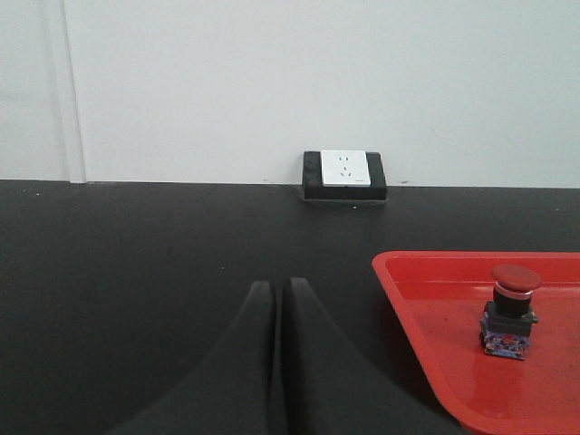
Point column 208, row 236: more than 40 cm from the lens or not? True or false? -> true
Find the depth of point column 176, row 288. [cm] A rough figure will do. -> 50 cm
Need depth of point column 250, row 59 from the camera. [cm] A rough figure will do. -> 80 cm
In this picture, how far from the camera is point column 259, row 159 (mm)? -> 865 mm
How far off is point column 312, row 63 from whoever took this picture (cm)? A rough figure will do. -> 81 cm
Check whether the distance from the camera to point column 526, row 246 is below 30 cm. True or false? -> false
